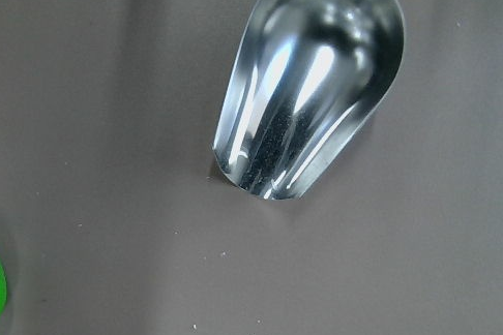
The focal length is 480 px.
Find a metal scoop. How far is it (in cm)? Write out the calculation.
Position in the image: (320, 55)
Edge pixels: (232, 69), (374, 109)
Span in pixels = √((374 − 232)² + (109 − 69)²) = 148 px
Physical span ≈ 9.2 cm
Distance from the camera = focal length × physical span ÷ span in pixels = 480 × 9.2 ÷ 148 = 29.8 cm
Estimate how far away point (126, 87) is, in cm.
32.7
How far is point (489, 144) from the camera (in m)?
0.331
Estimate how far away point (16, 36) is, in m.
0.325
